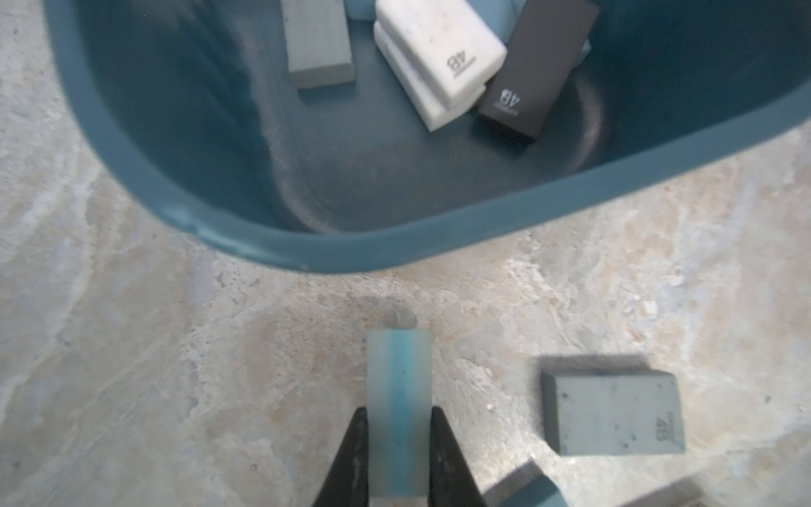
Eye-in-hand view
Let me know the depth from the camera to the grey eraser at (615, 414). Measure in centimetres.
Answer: 9.8 cm
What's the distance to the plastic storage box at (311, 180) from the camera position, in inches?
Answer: 4.4 in
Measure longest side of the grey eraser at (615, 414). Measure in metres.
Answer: 0.046 m
